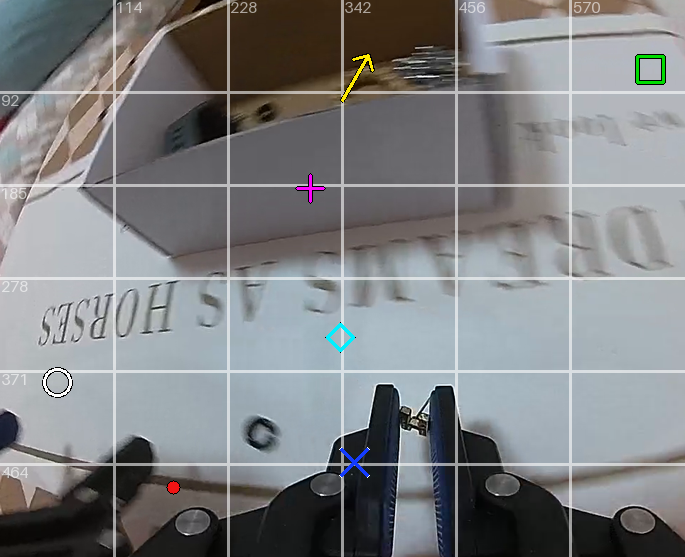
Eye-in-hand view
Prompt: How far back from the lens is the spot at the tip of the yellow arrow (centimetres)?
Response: 23.3

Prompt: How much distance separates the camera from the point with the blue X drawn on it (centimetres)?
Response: 8.8

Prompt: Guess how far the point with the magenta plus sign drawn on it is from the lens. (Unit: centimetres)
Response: 16.9

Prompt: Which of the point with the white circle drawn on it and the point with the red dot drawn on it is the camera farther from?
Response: point with the white circle drawn on it

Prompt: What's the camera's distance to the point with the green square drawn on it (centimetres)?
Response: 17.4

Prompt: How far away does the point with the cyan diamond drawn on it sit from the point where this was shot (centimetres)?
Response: 17.5

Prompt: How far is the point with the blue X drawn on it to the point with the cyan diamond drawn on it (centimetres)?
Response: 8.9

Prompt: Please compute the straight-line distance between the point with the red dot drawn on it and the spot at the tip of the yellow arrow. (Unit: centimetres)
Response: 24.9

